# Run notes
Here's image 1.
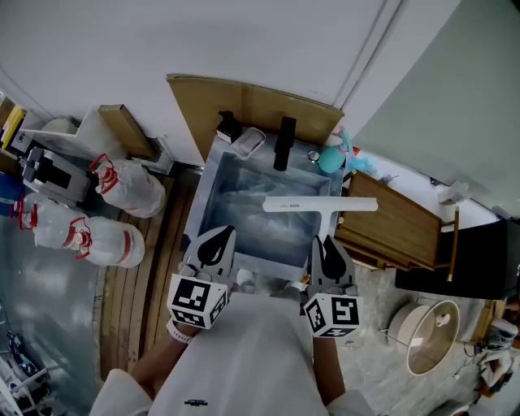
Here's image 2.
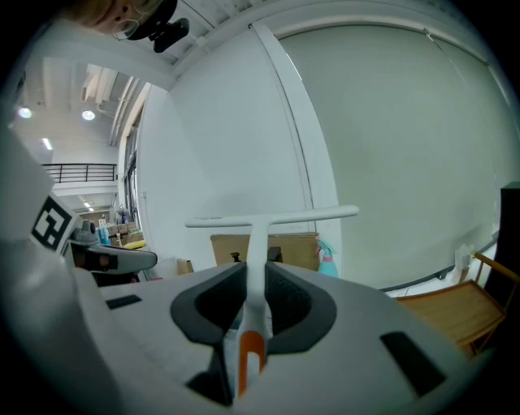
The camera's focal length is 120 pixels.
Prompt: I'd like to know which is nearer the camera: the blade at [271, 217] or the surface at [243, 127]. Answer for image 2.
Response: blade at [271, 217]

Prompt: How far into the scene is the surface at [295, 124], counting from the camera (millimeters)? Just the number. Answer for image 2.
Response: 452

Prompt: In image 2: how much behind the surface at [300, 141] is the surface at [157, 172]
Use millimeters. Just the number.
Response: 608

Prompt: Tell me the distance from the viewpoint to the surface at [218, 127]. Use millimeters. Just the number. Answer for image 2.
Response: 656

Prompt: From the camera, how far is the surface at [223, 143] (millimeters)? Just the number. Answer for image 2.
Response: 644

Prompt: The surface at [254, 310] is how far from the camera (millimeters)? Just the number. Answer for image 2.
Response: 90

